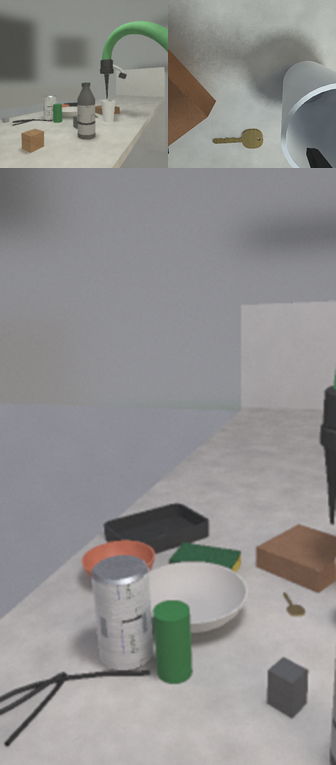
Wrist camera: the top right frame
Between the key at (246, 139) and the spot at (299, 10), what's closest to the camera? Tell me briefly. The spot at (299, 10), it seems.
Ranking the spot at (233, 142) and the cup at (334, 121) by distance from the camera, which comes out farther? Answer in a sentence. The spot at (233, 142) is the farther one.
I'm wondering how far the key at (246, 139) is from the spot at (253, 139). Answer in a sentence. It comes to 0.8 cm.
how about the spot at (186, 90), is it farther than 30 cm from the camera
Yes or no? No
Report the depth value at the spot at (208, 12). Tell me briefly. About 19.5 cm.
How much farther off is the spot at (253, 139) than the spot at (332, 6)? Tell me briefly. 4.5 cm behind.
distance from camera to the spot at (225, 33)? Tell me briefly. Maybe 20.1 cm.
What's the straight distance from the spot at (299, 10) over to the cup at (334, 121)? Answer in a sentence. I'd say 10.3 cm.
